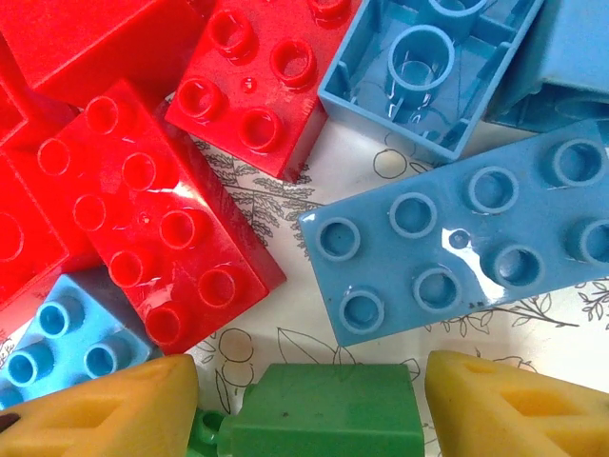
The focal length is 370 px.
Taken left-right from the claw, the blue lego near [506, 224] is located 0.04 meters right.
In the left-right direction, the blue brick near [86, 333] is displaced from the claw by 0.06 meters left.
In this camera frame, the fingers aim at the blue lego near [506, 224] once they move up.
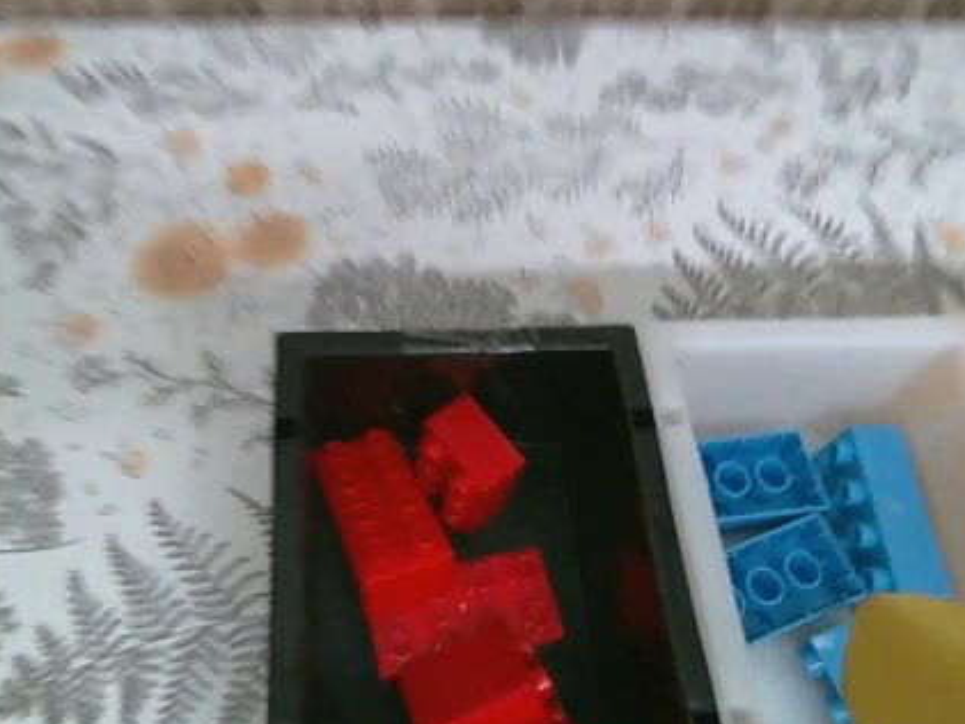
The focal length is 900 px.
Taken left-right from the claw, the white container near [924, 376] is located 0.19 meters right.
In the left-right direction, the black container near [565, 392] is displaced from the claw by 0.06 meters right.
